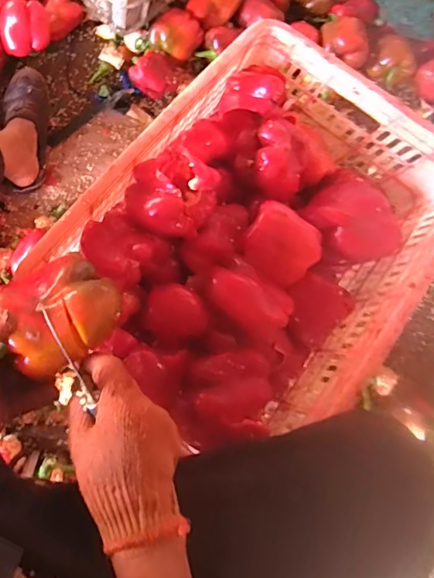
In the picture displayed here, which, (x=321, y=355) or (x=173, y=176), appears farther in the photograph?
(x=321, y=355)

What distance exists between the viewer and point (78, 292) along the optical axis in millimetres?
420

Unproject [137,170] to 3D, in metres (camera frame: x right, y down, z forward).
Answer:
(-0.103, -0.152, 0.557)

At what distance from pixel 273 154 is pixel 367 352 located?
247 millimetres

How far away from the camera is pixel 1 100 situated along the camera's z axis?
73.0cm

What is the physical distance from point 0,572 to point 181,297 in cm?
34.2

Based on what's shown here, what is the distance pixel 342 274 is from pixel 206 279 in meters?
0.256

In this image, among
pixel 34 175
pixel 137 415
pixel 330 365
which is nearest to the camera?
pixel 137 415

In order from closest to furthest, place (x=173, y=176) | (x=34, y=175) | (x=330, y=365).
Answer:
1. (x=173, y=176)
2. (x=330, y=365)
3. (x=34, y=175)

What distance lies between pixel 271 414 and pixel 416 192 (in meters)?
0.379

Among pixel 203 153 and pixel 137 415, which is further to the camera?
pixel 203 153

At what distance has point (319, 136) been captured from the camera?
0.722m

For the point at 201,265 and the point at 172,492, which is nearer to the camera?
the point at 172,492

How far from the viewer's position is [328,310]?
65.6 centimetres

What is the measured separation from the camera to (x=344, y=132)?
0.717 m

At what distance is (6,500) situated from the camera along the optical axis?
0.403 m

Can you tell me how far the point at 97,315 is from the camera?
0.427 meters

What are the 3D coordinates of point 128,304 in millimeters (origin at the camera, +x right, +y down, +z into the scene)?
(-114, 15, 574)

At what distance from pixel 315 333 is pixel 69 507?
36.6 centimetres

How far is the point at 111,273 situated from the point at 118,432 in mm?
202

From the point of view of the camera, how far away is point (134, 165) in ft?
1.765

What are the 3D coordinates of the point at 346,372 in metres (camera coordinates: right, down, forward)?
(0.125, 0.076, 0.578)

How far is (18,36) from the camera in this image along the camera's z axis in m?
0.682
